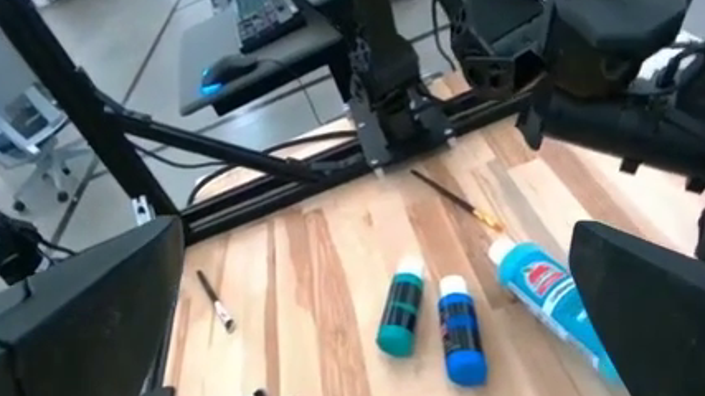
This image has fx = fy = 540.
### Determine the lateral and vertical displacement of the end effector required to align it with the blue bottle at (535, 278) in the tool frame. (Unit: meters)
right: 0.165, down: 0.208

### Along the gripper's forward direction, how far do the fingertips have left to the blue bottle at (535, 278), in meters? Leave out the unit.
0.294

